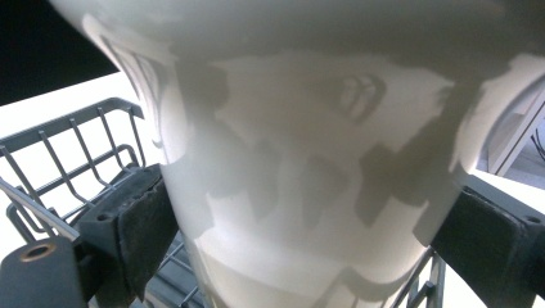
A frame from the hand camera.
<question>What's the depth to the surface at (76,103), in cm?</question>
<answer>42.2</answer>
<question>Between the surface at (104,266) and the surface at (30,189), which is further from where the shot was taken?</question>
<answer>surface at (30,189)</answer>
<question>Work out how far the surface at (539,102) is from the camera's viewpoint. Report lengths in cm.</question>
<answer>113.8</answer>
<question>Which is closer: the surface at (120,99), the surface at (72,139)?</question>
<answer>surface at (120,99)</answer>
<question>What depth would a depth sensor at the camera report for the surface at (148,176), in cm?</question>
<answer>8.1</answer>
<question>Please give distance of the surface at (76,103) from the surface at (104,266). Report lengths in cm.</question>
<answer>45.4</answer>
